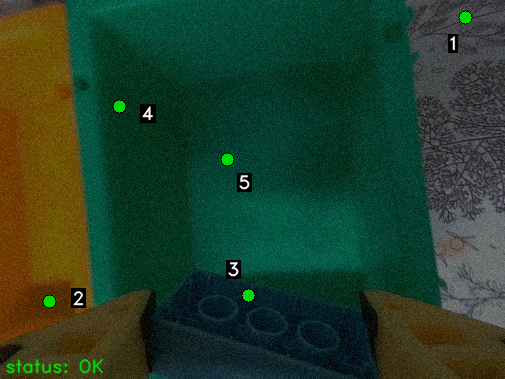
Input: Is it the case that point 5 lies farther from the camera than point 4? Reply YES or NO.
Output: YES
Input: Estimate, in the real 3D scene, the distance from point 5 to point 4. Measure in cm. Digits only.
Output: 6.9
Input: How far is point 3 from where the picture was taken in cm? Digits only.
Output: 9.6
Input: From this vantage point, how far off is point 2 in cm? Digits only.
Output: 20.5
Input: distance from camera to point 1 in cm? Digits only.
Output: 16.1
